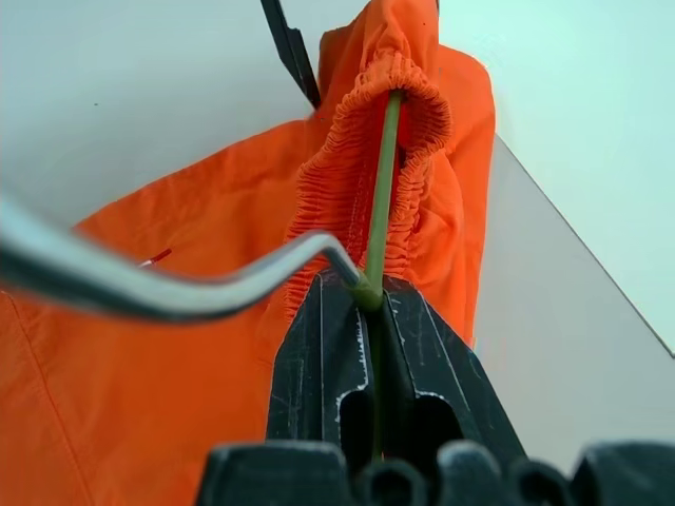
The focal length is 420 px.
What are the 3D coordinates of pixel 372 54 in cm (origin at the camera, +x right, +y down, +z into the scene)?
(1.2, -5.9, 12.4)

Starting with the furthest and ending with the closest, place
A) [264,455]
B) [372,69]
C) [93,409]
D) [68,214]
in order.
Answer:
[68,214], [93,409], [372,69], [264,455]

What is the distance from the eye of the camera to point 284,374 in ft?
0.213

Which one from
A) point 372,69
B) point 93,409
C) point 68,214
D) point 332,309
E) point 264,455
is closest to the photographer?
point 264,455

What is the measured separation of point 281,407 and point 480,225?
248mm

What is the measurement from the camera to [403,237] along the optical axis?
122 mm

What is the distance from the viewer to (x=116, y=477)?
0.636 feet

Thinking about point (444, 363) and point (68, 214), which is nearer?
point (444, 363)

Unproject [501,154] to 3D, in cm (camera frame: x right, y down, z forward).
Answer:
(13.4, -7.7, 33.0)

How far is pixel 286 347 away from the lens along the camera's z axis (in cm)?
6.9

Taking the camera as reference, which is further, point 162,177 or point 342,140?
point 162,177

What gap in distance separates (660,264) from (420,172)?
273mm

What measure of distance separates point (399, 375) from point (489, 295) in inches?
8.27

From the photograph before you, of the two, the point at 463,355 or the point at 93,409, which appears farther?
the point at 93,409

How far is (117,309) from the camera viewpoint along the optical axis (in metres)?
0.054

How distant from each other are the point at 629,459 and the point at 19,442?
0.818ft

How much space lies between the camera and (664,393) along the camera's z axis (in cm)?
23.5

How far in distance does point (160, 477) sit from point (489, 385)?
190mm

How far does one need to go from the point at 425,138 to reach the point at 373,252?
4.9cm

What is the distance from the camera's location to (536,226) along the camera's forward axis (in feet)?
0.956

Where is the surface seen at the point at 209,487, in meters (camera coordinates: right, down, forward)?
(-0.014, 0.026, 0.046)

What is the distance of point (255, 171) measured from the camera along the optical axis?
28.4 cm

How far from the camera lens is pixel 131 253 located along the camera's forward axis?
253 millimetres
